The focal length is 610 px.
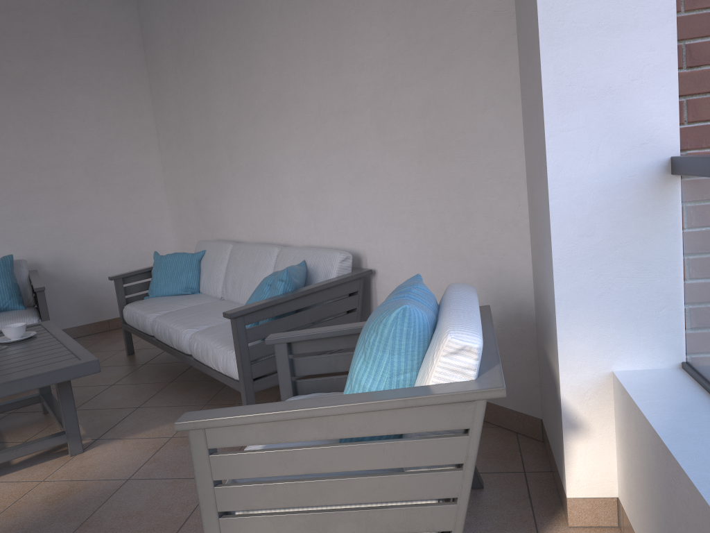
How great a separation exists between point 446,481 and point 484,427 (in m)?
1.31

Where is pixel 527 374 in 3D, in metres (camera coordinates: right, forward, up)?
(0.70, 2.48, -0.44)

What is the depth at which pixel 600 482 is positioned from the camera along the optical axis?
6.12 ft

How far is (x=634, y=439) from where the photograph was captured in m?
1.61

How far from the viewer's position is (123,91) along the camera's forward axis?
5.41 metres

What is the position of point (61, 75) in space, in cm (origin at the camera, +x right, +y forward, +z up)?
(-244, 512, 158)

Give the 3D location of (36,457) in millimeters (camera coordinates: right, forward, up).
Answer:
(-1497, 2889, -894)

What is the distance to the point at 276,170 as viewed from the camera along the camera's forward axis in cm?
389

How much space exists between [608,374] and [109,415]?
2628mm

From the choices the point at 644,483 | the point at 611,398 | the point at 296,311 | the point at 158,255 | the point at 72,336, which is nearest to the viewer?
the point at 644,483

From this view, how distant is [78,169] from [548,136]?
4.58 metres

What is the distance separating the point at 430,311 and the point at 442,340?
0.76 ft

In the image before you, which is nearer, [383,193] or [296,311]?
[383,193]

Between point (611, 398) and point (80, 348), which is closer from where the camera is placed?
point (611, 398)

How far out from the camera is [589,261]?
1762 mm

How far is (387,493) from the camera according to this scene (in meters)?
1.46

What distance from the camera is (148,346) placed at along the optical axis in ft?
15.6

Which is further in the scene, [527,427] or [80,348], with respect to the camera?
[80,348]

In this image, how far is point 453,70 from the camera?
2.52 meters

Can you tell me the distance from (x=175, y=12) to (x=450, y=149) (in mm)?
3170

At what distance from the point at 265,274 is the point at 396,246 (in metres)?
1.01

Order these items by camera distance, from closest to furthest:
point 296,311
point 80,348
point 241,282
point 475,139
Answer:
point 475,139
point 80,348
point 296,311
point 241,282

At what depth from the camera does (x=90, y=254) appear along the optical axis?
534 cm
